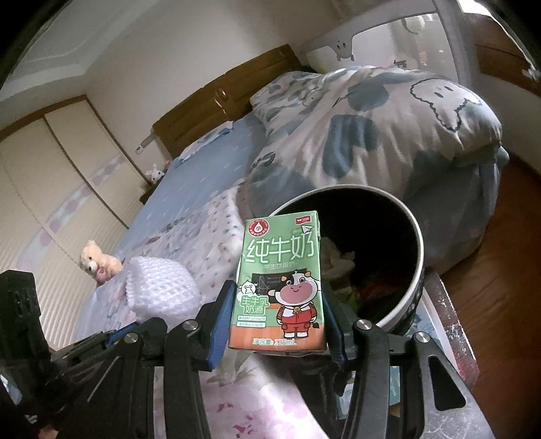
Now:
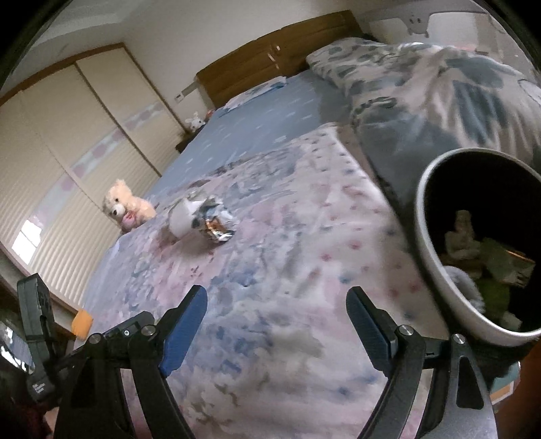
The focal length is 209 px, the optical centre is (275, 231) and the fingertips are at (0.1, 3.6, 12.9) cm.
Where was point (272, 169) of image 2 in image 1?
[188, 231]
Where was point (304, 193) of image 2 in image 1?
[199, 250]
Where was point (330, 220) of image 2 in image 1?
[206, 269]
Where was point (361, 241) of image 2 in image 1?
[215, 282]
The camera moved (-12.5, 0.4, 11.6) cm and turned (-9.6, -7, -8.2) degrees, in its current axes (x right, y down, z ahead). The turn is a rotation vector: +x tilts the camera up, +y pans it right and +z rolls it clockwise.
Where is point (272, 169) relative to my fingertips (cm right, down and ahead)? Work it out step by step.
In image 1: (188, 231)
Lens distortion: too large to triangulate
Estimated depth ≈ 33.0 cm
Right of the camera ≈ -0.6 cm
Down from the camera ≈ -10.2 cm
From the fingertips = (right, down, depth) - fingertips = (-0.6, -10.2, 33.0) - (0.1, 3.6, 12.9) = (-0.7, -13.8, 20.1) cm
Between the fingers? no
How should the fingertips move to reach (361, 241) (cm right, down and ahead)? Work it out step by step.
In image 1: (215, 282)
Lens distortion: too large to triangulate
Estimated depth ≈ 16.8 cm
Right of the camera ≈ 7.3 cm
Down from the camera ≈ 0.8 cm
From the fingertips = (right, down, depth) - fingertips = (7.3, 0.8, 16.8) - (0.1, 3.6, 12.9) = (7.2, -2.8, 3.9) cm
Between the fingers? no
